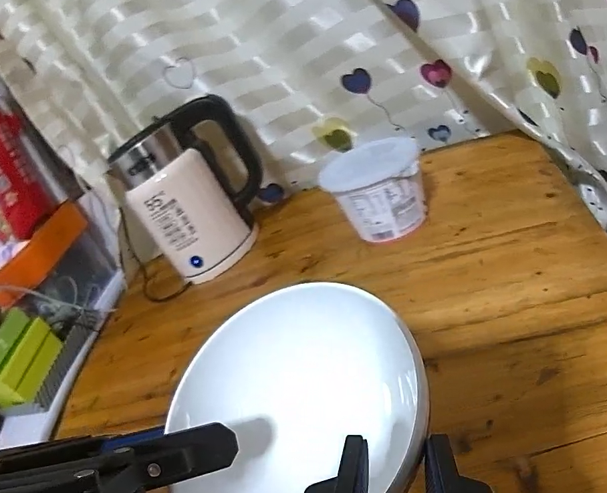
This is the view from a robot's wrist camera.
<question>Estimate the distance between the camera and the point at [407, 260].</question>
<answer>42.0 centimetres</answer>
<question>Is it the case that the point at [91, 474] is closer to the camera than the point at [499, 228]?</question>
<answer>Yes</answer>
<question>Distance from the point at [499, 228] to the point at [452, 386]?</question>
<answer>19.7 centimetres</answer>
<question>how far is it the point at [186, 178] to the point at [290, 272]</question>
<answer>20.1 centimetres</answer>
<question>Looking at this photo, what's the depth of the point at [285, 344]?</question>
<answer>18.2 centimetres</answer>
